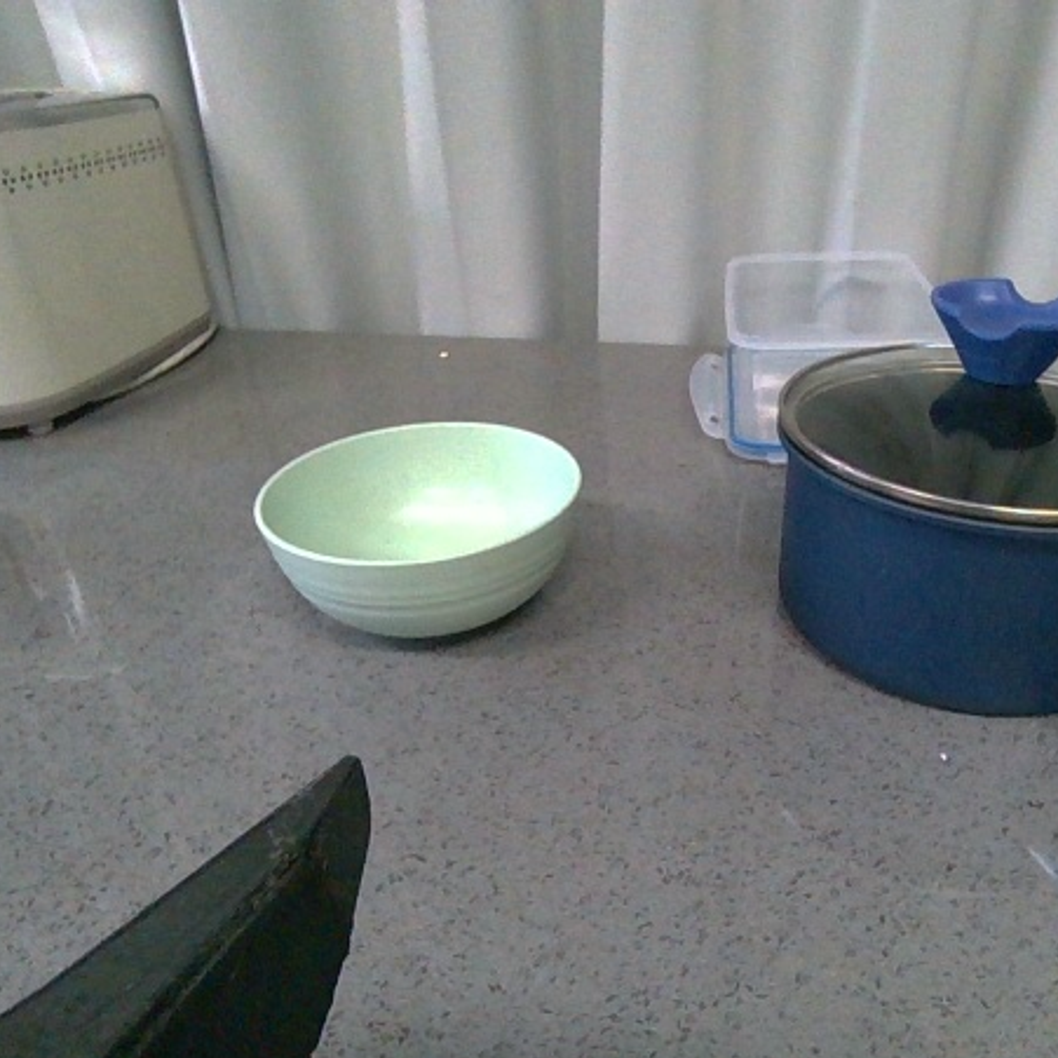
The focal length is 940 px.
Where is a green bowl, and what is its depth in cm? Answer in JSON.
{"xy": [418, 529], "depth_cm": 44.2}
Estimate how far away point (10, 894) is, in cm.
27.9
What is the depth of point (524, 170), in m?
0.688
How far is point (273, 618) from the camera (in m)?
0.404
